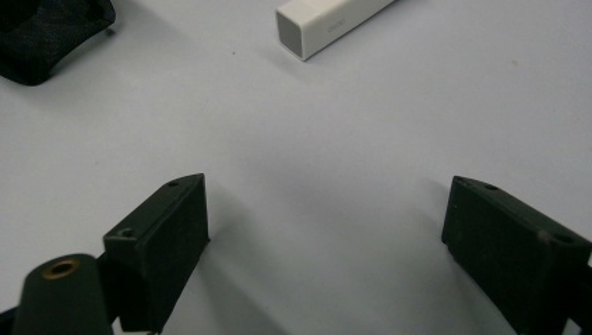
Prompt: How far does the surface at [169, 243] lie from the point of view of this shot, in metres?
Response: roughly 0.068 m

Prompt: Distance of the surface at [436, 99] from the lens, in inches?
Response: roughly 5.1 in

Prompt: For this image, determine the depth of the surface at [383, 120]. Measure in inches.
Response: roughly 4.9 in

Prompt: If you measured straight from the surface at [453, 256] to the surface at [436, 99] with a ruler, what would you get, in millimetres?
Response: roughly 67 mm

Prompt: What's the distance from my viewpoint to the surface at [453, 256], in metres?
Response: roughly 0.097 m

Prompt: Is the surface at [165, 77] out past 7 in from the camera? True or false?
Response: false

